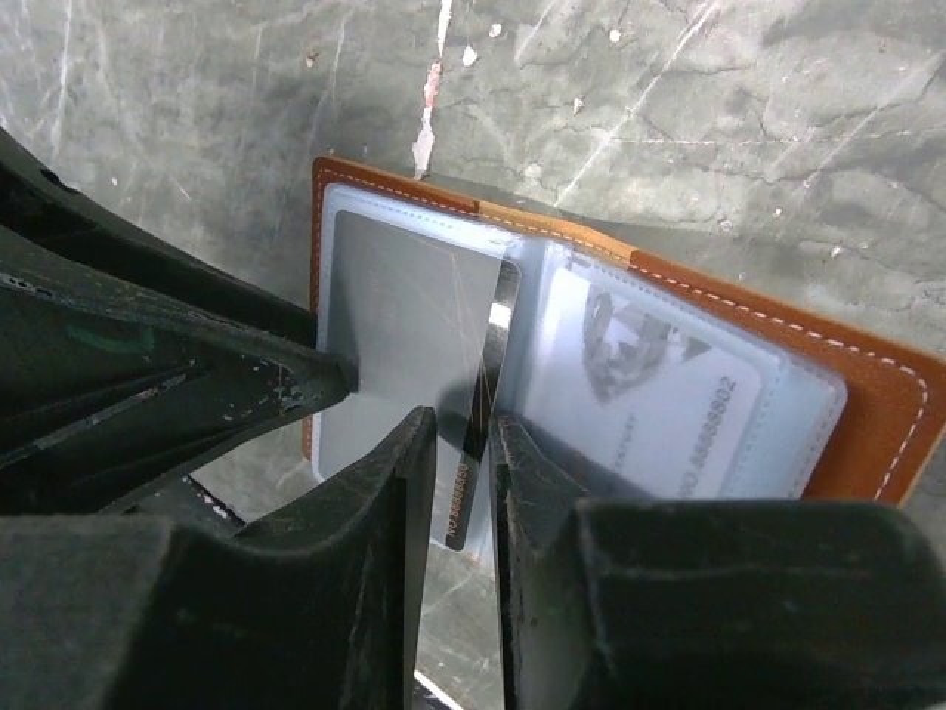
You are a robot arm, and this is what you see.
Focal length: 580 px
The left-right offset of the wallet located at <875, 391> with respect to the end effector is 3 in right.
